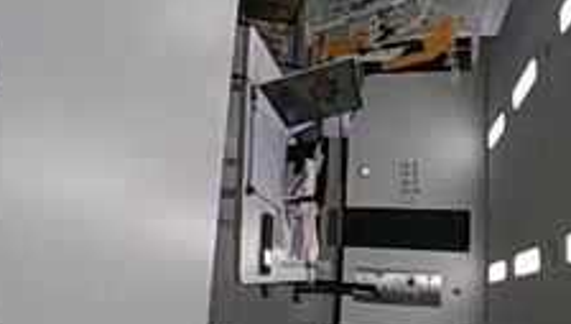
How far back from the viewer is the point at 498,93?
8.05 m

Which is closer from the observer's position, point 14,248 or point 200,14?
point 14,248

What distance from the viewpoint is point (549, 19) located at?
6603 millimetres

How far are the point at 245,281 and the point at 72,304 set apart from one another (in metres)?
0.87

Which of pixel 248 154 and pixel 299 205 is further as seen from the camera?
pixel 299 205

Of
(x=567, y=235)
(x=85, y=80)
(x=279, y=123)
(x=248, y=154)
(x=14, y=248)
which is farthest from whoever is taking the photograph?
(x=567, y=235)

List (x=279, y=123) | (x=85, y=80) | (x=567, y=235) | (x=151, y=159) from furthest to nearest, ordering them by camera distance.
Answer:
(x=567, y=235), (x=279, y=123), (x=151, y=159), (x=85, y=80)

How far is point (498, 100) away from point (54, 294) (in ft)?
27.30

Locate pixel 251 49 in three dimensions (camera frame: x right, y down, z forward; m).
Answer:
(-0.085, -0.260, 1.309)

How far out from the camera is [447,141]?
825.4 cm

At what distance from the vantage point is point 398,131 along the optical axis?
8410 millimetres

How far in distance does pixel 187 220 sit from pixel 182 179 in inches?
1.84

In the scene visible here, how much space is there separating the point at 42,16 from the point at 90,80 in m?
0.07

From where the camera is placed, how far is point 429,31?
6.30m

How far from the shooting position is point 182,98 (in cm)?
60.2

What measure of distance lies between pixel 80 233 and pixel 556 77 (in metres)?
6.68

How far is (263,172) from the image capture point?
136.5 cm

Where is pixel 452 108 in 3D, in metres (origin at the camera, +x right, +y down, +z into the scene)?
(2.342, -0.750, 8.259)

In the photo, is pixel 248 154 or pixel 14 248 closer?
pixel 14 248

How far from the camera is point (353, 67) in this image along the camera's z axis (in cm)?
129.7

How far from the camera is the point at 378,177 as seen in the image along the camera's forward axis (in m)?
8.44

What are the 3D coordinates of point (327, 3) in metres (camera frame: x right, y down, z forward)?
(0.381, -1.521, 5.522)

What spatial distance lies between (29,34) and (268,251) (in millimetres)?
1132
